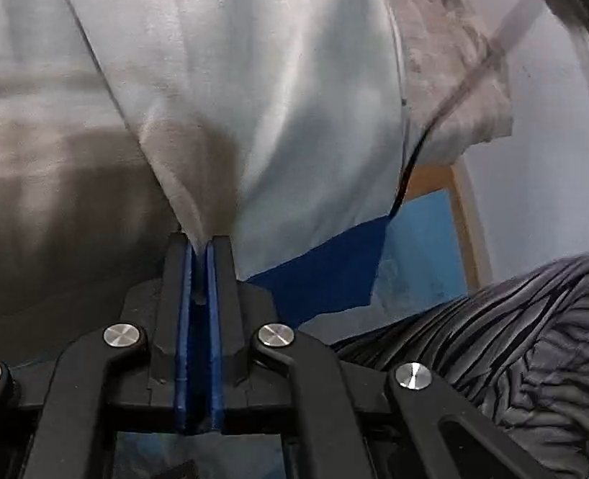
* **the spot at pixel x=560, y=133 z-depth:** 0.947 meters
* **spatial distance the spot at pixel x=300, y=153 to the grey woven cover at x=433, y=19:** 0.294 meters
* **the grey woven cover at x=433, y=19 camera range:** 0.357 meters
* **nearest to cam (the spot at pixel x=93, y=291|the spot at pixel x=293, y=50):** the spot at pixel x=93, y=291
